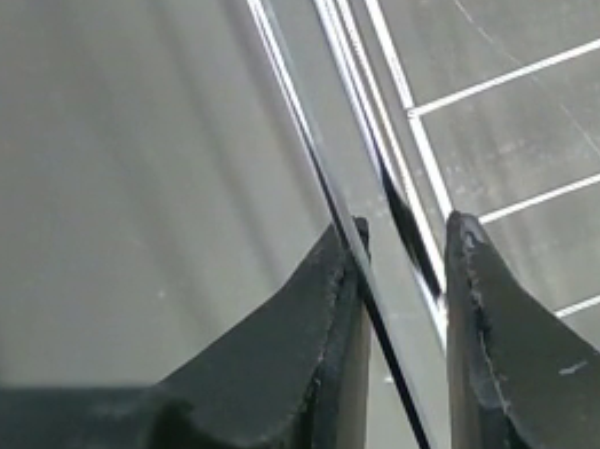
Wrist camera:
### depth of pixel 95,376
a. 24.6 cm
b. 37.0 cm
a. 24.6 cm

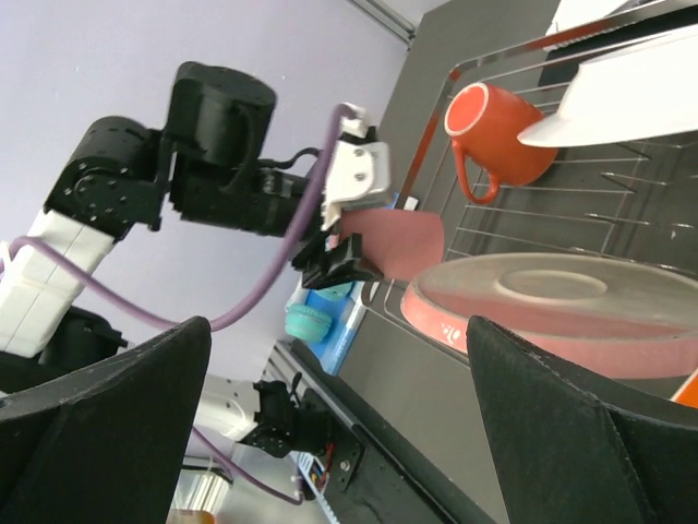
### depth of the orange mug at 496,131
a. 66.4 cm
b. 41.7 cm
b. 41.7 cm

